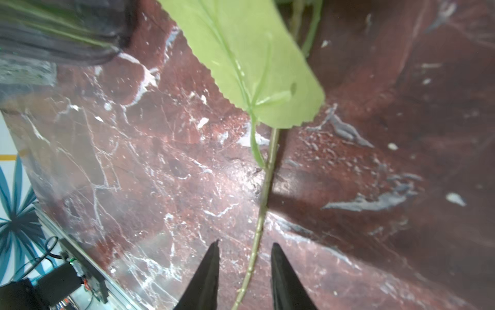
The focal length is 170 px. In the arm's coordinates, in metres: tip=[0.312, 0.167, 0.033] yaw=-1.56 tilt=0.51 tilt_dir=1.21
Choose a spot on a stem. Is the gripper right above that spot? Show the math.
Stem: at (256, 242)
Going straight down, the gripper lands at: (260, 225)
Error right in the image ~ -0.003 m
Error up in the image ~ -0.014 m
Image right, in the arm's axes = (cos(yaw), sin(yaw)) = (cos(-1.56), sin(-1.56)) = (0.011, -1.000)
Image up, in the arm's axes = (-sin(yaw), cos(yaw)) = (1.000, 0.011)
Move = error right * image right + error up * image up = -0.003 * (0.011, -1.000) + (-0.014) * (1.000, 0.011) = (-0.014, 0.003) m
Target = tip + move = (0.312, 0.167) + (-0.014, 0.003) = (0.298, 0.170) m
Length of the move = sqrt((-0.014)**2 + 0.003**2) = 0.014 m
Lined up (within 0.02 m)? 0.014 < 0.02, so yes
